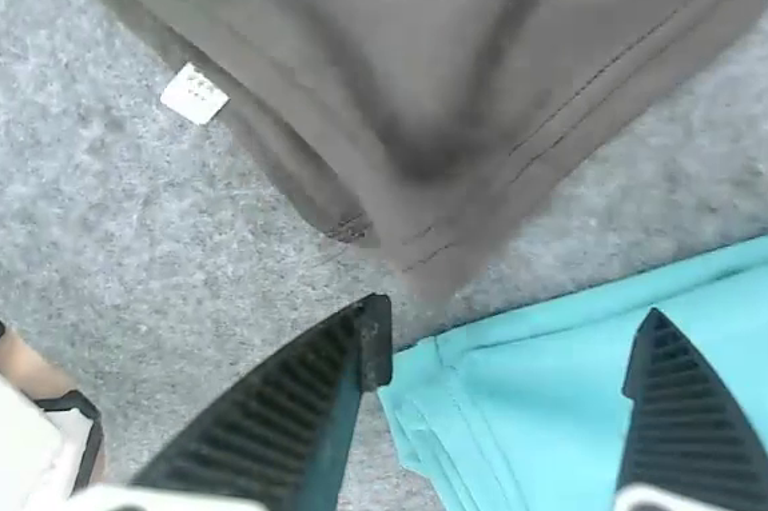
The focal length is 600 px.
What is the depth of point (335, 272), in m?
0.223
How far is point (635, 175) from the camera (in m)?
0.206
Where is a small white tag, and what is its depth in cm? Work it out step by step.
Position in the image: (194, 95)
Edges: (178, 114), (208, 80)
Apparent span = √((208 − 178)² + (114 − 80)²) = 45 px
Actual span ≈ 1.6 cm
Distance from the camera = focal length × actual span ÷ apparent span = 600 × 1.6 ÷ 45 = 21.3 cm
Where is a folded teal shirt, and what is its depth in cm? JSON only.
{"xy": [597, 378], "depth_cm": 21.4}
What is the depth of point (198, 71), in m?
0.191
